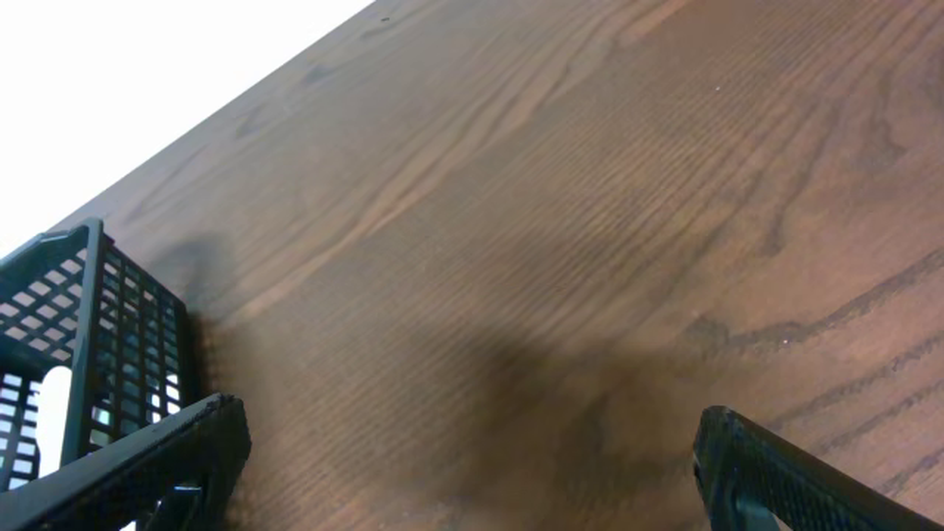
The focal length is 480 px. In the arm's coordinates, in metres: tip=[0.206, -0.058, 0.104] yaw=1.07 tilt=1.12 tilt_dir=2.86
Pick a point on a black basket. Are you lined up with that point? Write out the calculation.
Black basket: at (93, 319)
Spot straight below the gripper: (590, 528)
Offset right in the image ≈ -0.220 m
Offset up in the image ≈ 0.091 m
Image right, in the arm's axes = (cos(yaw), sin(yaw)) = (cos(1.07), sin(1.07)) = (0.480, 0.877)
Image up, in the arm's axes = (-sin(yaw), cos(yaw)) = (-0.877, 0.480)
Move = offset right × image right + offset up × image up = -0.220 × (0.480, 0.877) + 0.091 × (-0.877, 0.480) = (-0.185, -0.149) m
New position = tip + move = (0.206, -0.058) + (-0.185, -0.149) = (0.021, -0.207) m
Distance to move = √((-0.185)² + (-0.149)²) = 0.238 m
Lined up (within 0.02 m)? 0.238 ≥ 0.02, so no
